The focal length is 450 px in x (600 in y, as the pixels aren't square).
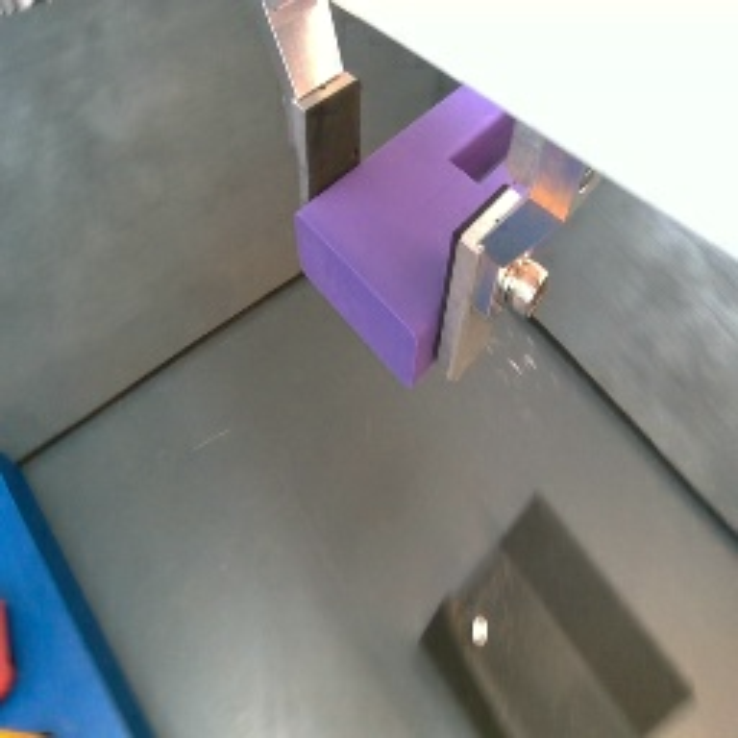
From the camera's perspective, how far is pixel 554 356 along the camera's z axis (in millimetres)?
407

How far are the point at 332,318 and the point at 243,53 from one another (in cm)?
18.3

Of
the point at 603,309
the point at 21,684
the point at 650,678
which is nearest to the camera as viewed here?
the point at 21,684

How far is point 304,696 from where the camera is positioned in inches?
11.06

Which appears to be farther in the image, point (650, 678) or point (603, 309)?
point (603, 309)

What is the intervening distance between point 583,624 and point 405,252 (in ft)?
0.83

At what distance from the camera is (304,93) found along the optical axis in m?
0.13

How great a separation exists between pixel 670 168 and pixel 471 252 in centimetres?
4.4

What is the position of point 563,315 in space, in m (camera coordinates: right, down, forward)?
(0.181, -0.038, 0.401)

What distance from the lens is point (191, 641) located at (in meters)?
0.29

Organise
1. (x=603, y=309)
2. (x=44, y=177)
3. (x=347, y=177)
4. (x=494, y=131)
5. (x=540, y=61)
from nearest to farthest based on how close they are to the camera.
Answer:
(x=540, y=61) → (x=347, y=177) → (x=494, y=131) → (x=44, y=177) → (x=603, y=309)

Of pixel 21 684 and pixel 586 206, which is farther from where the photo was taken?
pixel 586 206

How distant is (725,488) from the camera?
338mm

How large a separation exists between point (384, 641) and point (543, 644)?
104 mm

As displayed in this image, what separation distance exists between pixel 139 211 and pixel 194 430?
0.447 feet

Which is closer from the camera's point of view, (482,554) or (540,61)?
(540,61)

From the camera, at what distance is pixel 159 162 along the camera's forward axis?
355 mm

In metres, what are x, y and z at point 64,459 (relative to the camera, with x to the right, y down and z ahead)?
(-0.225, 0.050, 0.341)

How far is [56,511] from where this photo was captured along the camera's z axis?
1.060 feet

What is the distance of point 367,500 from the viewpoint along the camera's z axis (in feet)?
1.11

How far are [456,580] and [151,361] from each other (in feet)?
0.89

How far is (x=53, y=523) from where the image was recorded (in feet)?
1.05

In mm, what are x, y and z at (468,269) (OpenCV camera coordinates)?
(26, -18, 107)
